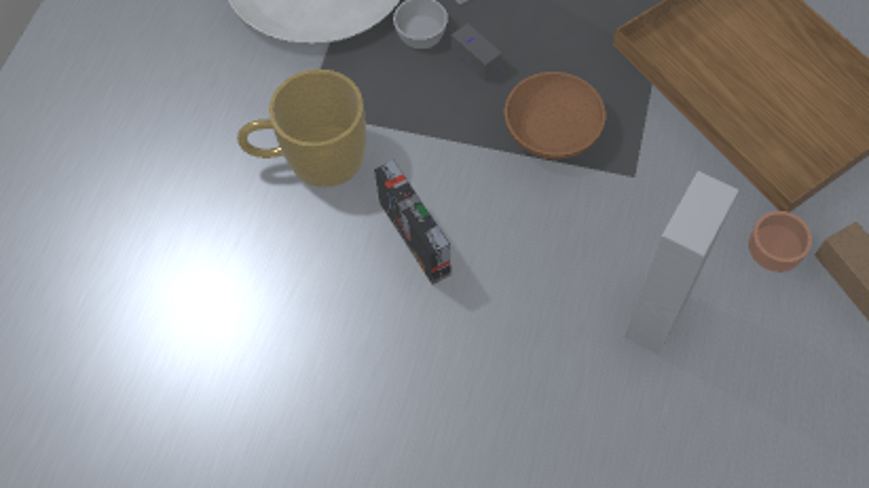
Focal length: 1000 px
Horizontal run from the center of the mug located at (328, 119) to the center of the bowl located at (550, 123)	10 inches
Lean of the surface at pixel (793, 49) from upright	90°
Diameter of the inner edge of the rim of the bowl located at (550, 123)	4 inches
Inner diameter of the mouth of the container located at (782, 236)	2 inches
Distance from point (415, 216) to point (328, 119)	7 inches
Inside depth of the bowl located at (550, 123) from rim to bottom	1 inch
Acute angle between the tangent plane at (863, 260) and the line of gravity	89°
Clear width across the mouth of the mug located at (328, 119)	3 inches
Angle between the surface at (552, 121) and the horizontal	0°
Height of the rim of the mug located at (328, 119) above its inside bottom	3 inches
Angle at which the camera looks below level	62°
